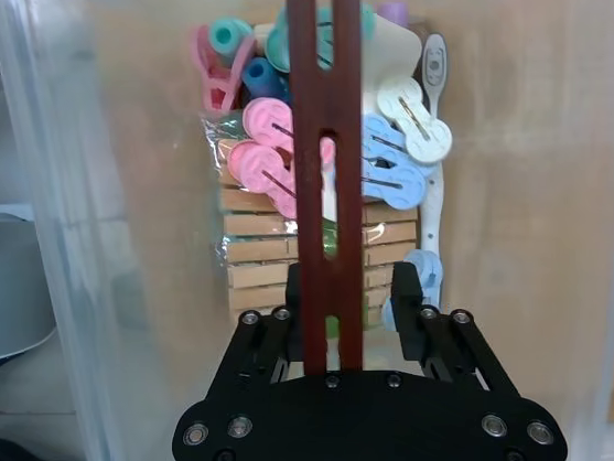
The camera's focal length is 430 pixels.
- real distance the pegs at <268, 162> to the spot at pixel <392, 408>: 148 mm
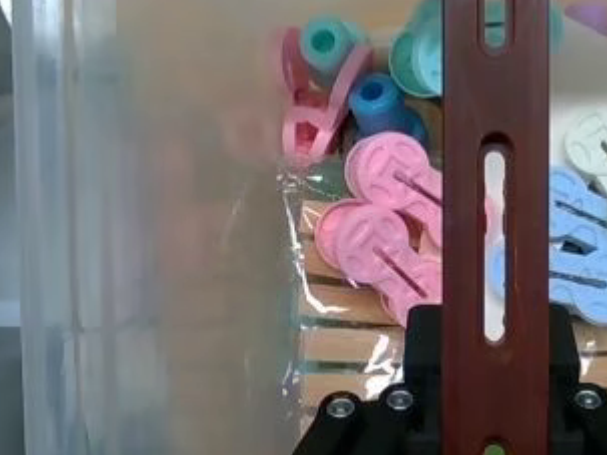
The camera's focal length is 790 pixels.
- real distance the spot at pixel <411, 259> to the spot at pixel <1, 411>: 207 mm
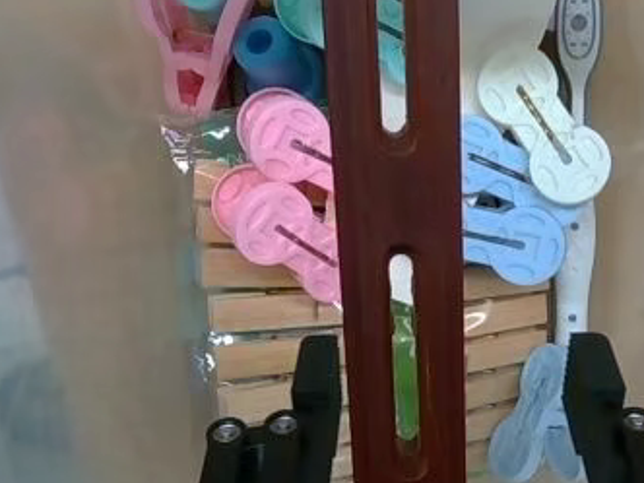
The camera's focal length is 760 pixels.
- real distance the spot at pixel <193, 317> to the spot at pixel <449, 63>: 209 mm
